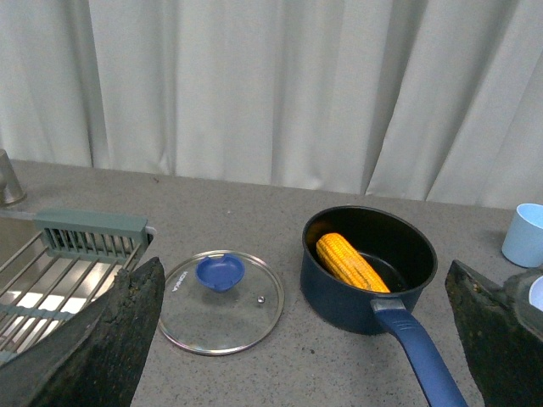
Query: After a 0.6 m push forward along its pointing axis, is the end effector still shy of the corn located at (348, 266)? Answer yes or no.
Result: No.
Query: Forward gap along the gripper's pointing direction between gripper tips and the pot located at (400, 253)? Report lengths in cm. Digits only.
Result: 31.5
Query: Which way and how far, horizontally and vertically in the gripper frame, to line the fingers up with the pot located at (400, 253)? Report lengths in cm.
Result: right: 18.0, then down: 23.6
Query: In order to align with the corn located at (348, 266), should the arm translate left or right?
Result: right
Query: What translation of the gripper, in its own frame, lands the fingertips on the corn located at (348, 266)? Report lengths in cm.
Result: right: 8.9, then down: 21.5, then forward: 26.1
